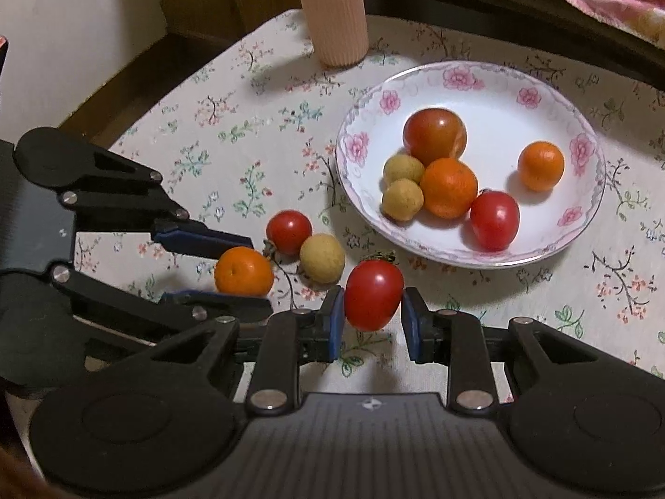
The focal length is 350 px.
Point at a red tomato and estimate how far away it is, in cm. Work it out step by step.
Location: (374, 289)
Endpoints: (364, 330), (381, 260)
Span in the image = √((381 − 364)² + (330 − 260)²) = 72 px
Physical span ≈ 3.1 cm
Distance = focal length × physical span / span in the image = 350 × 3.1 / 72 = 15.1 cm
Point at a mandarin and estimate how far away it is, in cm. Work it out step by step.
Location: (447, 183)
Endpoints: (432, 214), (462, 163)
Span in the image = √((462 − 432)² + (214 − 163)²) = 59 px
Physical span ≈ 3.5 cm
Distance = focal length × physical span / span in the image = 350 × 3.5 / 59 = 20.8 cm
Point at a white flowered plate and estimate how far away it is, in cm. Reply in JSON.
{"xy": [505, 108], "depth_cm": 25.8}
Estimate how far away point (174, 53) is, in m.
0.878
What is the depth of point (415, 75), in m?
0.264
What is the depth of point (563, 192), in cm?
20.8
